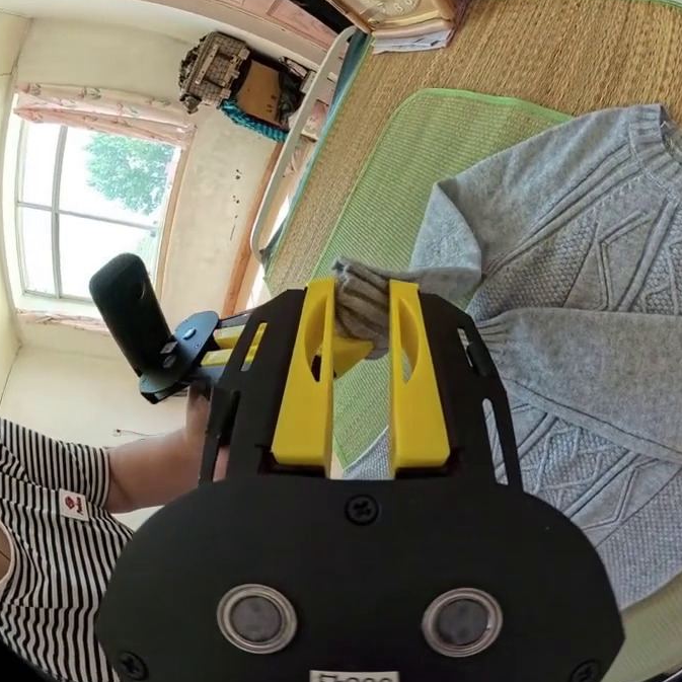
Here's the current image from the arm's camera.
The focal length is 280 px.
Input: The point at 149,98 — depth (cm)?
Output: 158.4 centimetres
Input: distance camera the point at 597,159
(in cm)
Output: 17.4 centimetres
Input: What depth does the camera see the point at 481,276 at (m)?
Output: 0.307 metres
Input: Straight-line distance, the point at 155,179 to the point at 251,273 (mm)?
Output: 1453 millimetres
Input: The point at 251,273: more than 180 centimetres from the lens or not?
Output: yes
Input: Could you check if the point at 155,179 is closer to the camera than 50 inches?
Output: no
